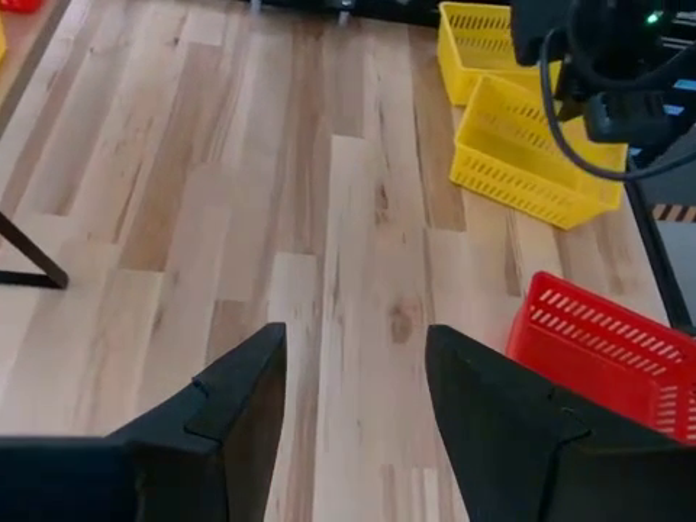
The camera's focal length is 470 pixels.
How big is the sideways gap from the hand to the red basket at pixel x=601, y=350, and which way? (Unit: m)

Probably 0.223 meters to the right.

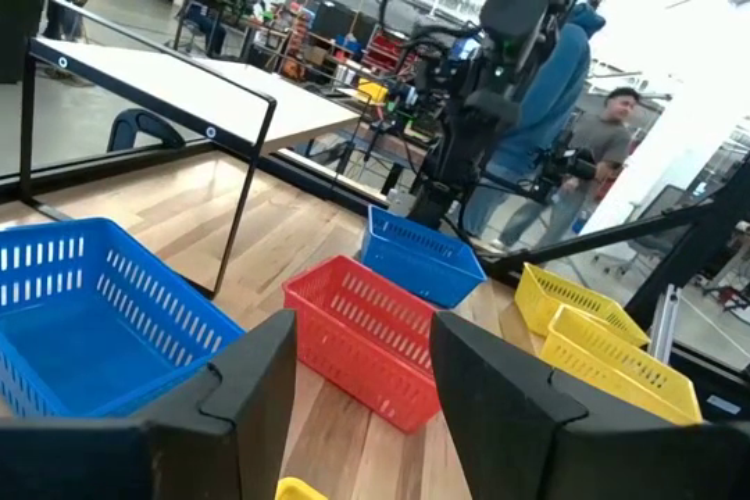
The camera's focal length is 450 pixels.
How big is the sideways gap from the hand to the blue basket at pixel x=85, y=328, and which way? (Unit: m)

Probably 0.179 meters to the left.

